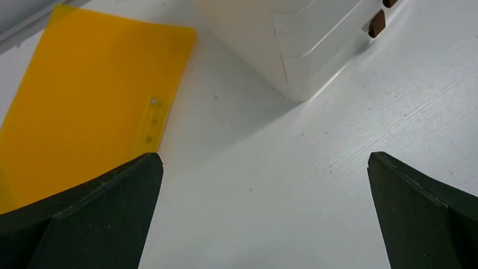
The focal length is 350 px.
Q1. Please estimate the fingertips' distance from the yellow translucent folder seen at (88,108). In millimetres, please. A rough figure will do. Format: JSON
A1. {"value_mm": 414}

